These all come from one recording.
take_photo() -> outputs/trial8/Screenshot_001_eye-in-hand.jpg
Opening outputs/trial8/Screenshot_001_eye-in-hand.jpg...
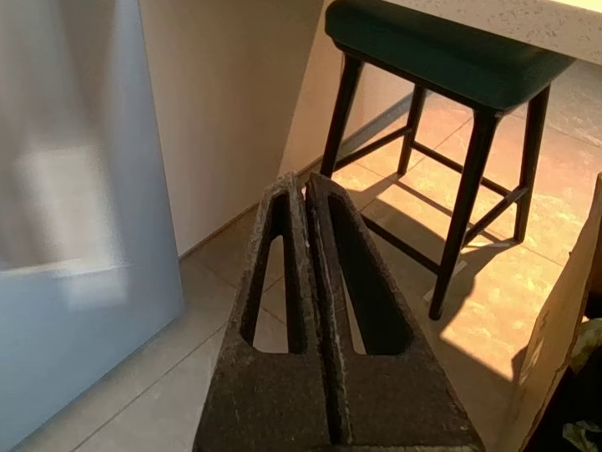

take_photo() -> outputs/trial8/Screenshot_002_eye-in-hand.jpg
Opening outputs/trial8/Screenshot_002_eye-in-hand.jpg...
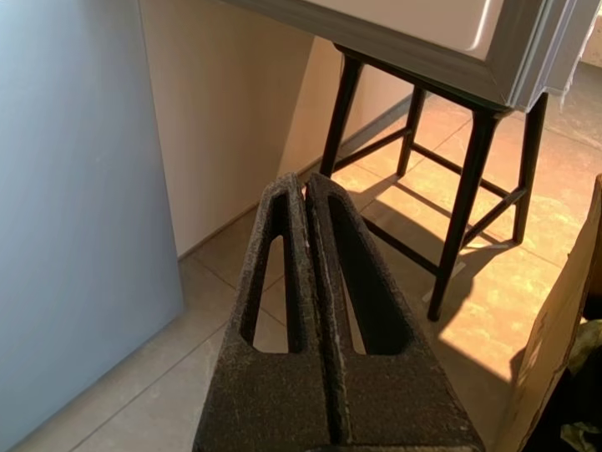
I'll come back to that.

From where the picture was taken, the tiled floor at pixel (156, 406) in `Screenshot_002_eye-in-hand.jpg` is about 1056 millimeters away.
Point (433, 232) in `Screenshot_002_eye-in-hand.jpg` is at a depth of 1439 millimeters.
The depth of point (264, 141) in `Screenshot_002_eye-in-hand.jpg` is 1245 millimeters.
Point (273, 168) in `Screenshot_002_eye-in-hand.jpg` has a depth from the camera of 1340 millimeters.
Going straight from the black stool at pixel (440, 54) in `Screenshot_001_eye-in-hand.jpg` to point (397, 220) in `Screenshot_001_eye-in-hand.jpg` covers 630 millimeters.
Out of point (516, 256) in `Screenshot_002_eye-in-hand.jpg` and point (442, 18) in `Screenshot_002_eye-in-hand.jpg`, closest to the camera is point (442, 18) in `Screenshot_002_eye-in-hand.jpg`.
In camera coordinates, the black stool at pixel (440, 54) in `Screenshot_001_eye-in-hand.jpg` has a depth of 891 millimeters.
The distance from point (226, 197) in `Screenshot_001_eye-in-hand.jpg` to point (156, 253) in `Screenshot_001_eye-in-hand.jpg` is 270 millimeters.
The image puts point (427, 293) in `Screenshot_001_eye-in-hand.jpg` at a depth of 1283 millimeters.
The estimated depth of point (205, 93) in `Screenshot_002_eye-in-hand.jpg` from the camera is 1010 millimeters.
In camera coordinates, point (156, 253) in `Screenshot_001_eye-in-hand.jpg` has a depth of 1006 millimeters.
